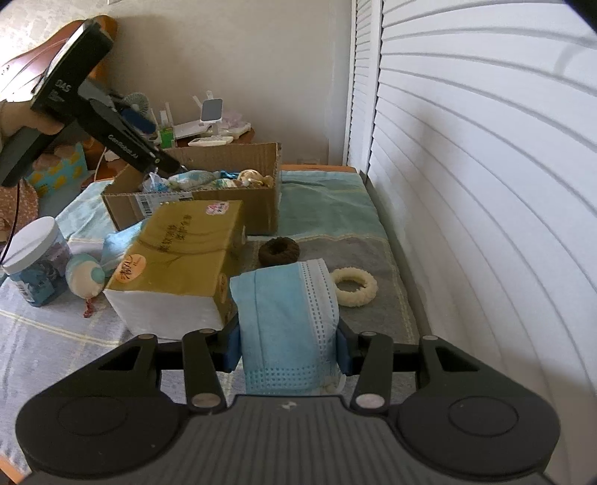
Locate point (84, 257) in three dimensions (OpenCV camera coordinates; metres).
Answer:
(-0.214, 0.001, 0.234)

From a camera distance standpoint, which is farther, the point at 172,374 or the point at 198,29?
the point at 198,29

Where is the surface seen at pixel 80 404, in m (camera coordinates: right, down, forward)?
(-0.048, 0.034, 0.043)

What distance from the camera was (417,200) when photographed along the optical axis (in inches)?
10.79

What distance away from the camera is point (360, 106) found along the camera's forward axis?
0.689 meters

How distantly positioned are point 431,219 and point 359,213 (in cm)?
12.3

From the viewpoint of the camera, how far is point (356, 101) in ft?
2.403

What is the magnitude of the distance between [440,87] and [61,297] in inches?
18.18

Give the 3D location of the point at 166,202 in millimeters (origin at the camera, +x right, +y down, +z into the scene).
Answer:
(-134, -59, 279)

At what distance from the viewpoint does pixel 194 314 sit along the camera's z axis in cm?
19.4

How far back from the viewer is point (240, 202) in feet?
0.906

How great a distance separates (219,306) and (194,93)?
950 millimetres

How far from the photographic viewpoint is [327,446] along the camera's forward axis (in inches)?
1.74

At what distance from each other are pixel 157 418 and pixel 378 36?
502 millimetres

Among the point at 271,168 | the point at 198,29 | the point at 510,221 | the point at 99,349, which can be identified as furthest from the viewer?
the point at 198,29

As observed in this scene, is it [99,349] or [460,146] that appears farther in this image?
[99,349]

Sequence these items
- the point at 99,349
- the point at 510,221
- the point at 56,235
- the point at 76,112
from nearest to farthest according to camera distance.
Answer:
1. the point at 510,221
2. the point at 76,112
3. the point at 99,349
4. the point at 56,235

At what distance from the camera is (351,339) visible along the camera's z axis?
10.0cm

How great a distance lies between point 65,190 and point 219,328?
33.82 inches

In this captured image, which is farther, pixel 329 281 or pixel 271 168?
pixel 271 168

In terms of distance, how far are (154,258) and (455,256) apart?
243mm

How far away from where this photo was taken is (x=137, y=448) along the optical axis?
0.125 ft

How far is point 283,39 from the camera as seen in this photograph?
72.5 centimetres
